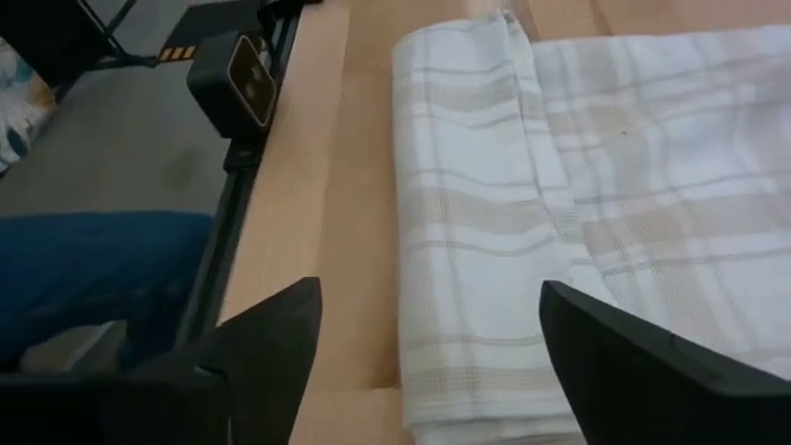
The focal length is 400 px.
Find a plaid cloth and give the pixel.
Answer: (476, 235)
